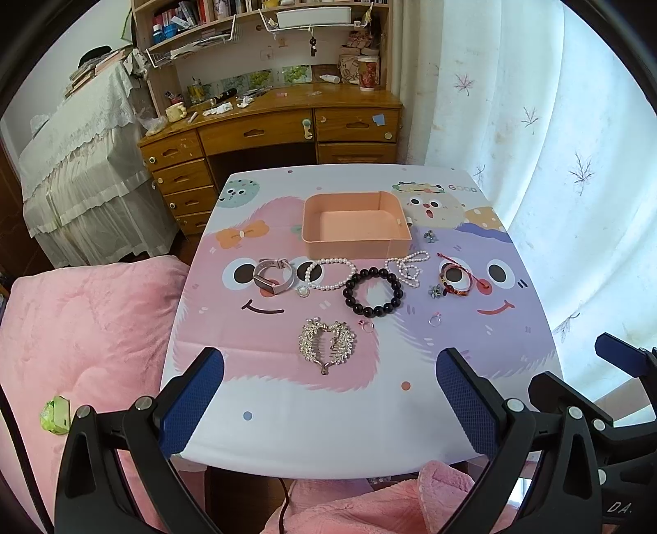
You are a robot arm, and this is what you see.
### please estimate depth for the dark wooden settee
I can't find the dark wooden settee in this picture.

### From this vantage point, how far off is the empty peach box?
Its depth is about 39.3 cm.

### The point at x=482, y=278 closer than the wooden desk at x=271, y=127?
Yep

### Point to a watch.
x=273, y=276

